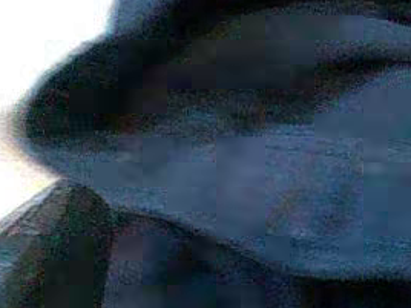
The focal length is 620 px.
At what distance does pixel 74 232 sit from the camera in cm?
8.4

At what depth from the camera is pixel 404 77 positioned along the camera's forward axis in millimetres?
131

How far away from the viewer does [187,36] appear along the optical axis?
140mm

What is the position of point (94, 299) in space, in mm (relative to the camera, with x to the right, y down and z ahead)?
(-16, 21, 90)

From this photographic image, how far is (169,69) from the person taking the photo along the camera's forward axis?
140mm

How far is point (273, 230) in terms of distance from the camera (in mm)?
109

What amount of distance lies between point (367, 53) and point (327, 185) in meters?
0.04

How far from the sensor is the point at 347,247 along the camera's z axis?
105mm

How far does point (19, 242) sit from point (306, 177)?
2.27 inches

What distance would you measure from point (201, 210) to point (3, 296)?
50mm

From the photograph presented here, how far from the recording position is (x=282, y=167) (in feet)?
0.39

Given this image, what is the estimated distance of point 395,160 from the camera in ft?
0.38

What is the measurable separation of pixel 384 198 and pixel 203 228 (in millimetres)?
33

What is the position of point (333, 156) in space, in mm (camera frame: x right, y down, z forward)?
(25, 1, 119)
